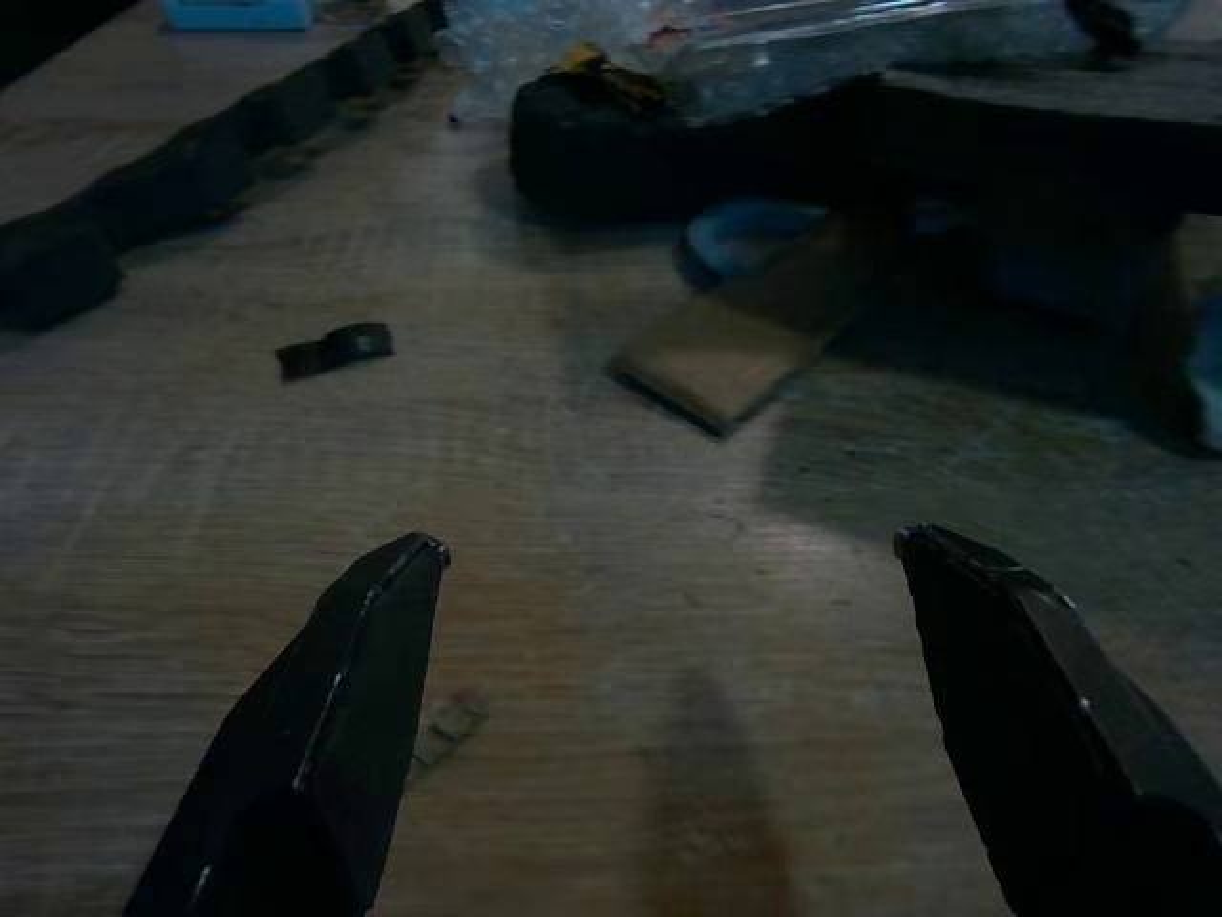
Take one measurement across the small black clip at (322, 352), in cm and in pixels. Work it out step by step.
Physical span ≈ 2.9 cm
Opposite edges: (279, 364), (390, 334)
Span in the image = √((390 − 279)² + (364 − 334)²) = 115 px
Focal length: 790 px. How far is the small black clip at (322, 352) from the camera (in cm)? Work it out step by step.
Depth = focal length × physical span / span in the image = 790 × 2.9 / 115 = 19.9 cm
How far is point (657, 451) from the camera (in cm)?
17.7
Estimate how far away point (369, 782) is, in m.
0.075
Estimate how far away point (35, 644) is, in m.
0.136
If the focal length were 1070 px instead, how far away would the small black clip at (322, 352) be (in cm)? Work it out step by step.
Depth = focal length × physical span / span in the image = 1070 × 2.9 / 115 = 27.0 cm
